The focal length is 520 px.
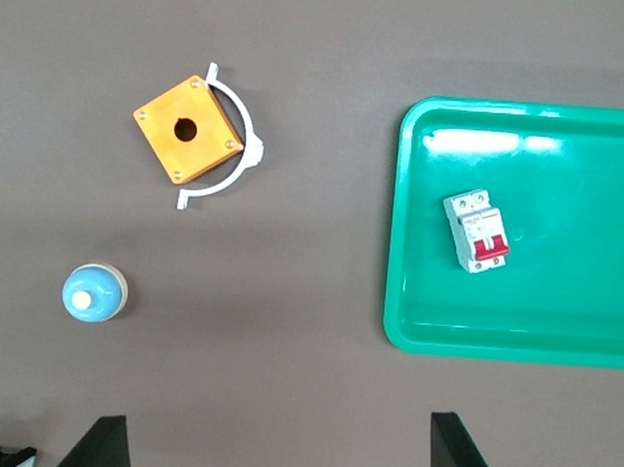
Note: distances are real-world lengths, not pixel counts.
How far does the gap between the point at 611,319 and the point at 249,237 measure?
0.402 metres

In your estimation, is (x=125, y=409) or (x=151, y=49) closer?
(x=151, y=49)

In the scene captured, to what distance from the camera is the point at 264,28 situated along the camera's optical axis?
526mm

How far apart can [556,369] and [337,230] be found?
11.30 inches

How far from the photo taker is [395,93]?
0.531 metres

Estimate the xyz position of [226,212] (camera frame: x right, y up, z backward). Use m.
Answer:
(-0.091, 0.023, -0.551)

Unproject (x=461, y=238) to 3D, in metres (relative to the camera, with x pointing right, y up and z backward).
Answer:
(0.146, -0.005, -0.503)

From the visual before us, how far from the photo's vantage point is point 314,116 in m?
0.536

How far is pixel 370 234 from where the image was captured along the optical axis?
0.550 metres

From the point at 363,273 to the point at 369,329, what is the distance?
0.063 meters

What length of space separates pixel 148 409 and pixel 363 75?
437mm

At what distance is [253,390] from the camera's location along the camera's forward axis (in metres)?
0.575

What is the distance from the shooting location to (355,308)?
560mm

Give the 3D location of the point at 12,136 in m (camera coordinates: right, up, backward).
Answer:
(-0.319, 0.104, -0.546)

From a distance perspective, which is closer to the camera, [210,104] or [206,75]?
[210,104]

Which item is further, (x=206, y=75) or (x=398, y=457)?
(x=398, y=457)

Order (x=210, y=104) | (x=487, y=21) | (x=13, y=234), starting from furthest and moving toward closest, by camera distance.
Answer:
(x=13, y=234)
(x=487, y=21)
(x=210, y=104)

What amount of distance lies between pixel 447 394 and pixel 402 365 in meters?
0.061

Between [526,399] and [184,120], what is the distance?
469 mm

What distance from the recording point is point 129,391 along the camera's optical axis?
1.899 feet

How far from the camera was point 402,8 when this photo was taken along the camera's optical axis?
520 mm

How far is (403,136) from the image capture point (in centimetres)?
50.9

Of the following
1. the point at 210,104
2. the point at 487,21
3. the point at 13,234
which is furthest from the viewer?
the point at 13,234
